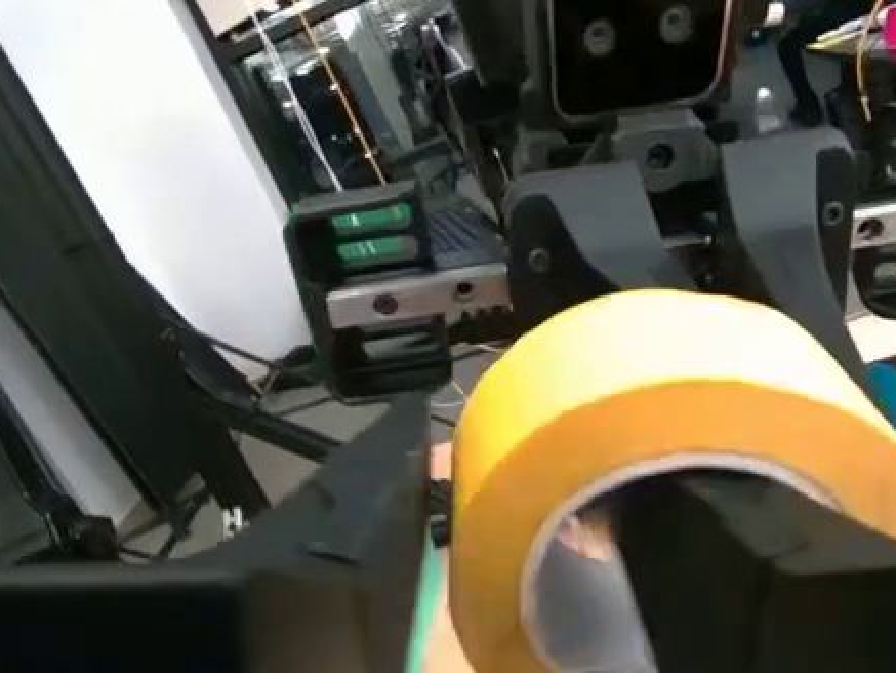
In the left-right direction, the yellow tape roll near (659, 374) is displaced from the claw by 0.5 inches to the right.
